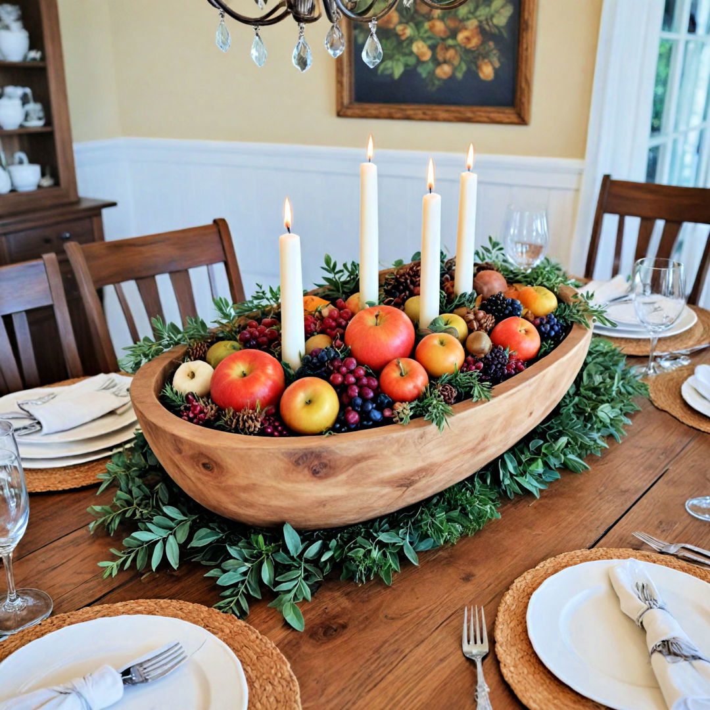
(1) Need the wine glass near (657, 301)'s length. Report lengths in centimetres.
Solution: About 19.6 centimetres
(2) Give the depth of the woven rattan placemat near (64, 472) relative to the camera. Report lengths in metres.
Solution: About 1.676 metres
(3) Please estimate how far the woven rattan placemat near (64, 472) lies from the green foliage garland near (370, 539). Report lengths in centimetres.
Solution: About 51.0 centimetres
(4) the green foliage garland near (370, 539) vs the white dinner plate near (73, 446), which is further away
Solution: The white dinner plate
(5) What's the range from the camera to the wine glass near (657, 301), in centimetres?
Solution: About 187.3 centimetres
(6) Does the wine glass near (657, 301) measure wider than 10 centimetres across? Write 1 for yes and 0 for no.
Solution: 0
